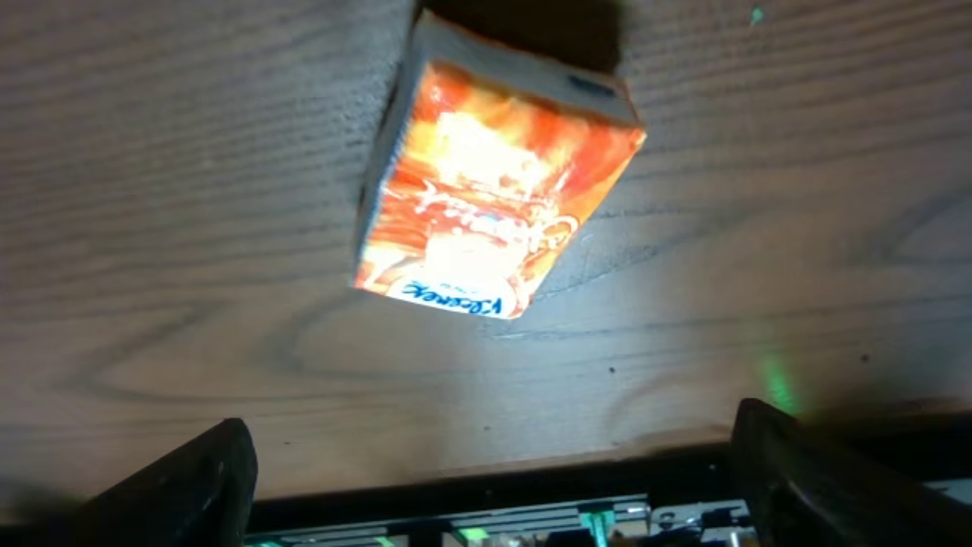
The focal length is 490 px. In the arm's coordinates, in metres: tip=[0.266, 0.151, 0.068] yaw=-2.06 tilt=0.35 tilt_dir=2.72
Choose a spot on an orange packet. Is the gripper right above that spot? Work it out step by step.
Orange packet: at (511, 134)
Spot straight below the gripper: (478, 271)
Gap right in the image ~ 0.007 m
Gap up in the image ~ 0.040 m
Image right, in the arm's axes = (cos(yaw), sin(yaw)) = (cos(-2.06), sin(-2.06)) = (-0.470, -0.883)
Image up, in the arm's axes = (-sin(yaw), cos(yaw)) = (0.883, -0.470)
Move = gap right * image right + gap up * image up = 0.007 * (-0.470, -0.883) + 0.040 * (0.883, -0.470) = (0.032, -0.025) m
Target = tip + move = (0.266, 0.151) + (0.032, -0.025) = (0.298, 0.126) m
Length of the move = sqrt(0.032**2 + (-0.025)**2) = 0.041 m
Lined up (within 0.02 m)? 0.041 >= 0.02, so no
